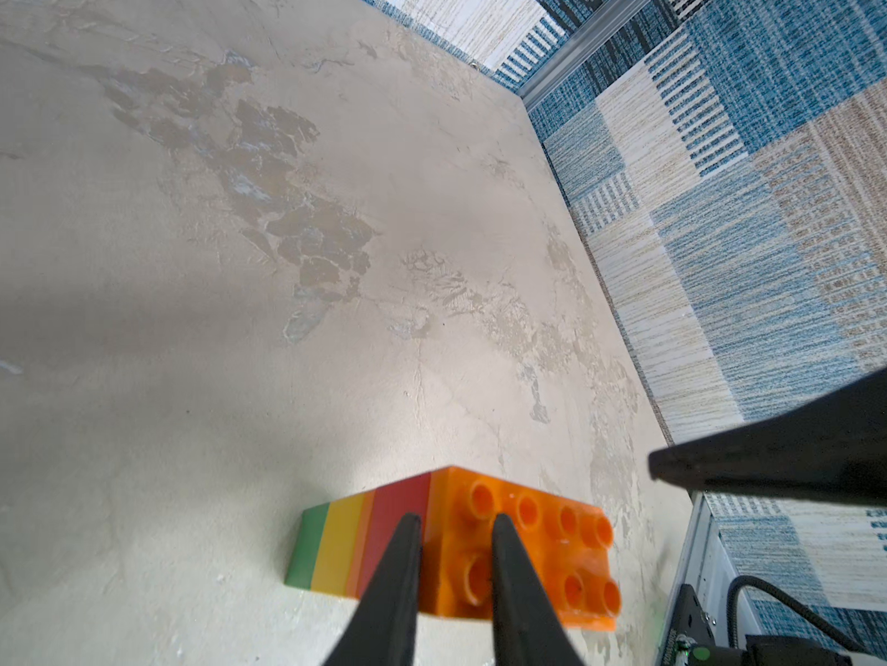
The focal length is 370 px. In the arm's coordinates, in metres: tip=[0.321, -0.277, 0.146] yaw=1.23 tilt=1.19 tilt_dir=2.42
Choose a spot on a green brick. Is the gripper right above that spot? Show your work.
Green brick: pixel (304, 558)
Where the gripper would land: (459, 534)
Error right in the image: about 0.009 m, ignoring height (the point only appears left of the landing spot because of the viewpoint)
Error up in the image: about -0.001 m
Image right, in the arm's axes = (cos(yaw), sin(yaw)) = (cos(1.23), sin(1.23)) = (0.334, 0.942)
Image up, in the arm's axes = (-sin(yaw), cos(yaw)) = (-0.942, 0.334)
Move = error right * image right + error up * image up = 0.009 * (0.334, 0.942) + (-0.001) * (-0.942, 0.334) = (0.004, 0.008) m
Goal = tip + move = (0.321, -0.277) + (0.004, 0.008) = (0.325, -0.269) m
Distance to move = sqrt(0.004^2 + 0.008^2) = 0.009 m
Lined up (within 0.02 m)? 0.009 < 0.02, so yes
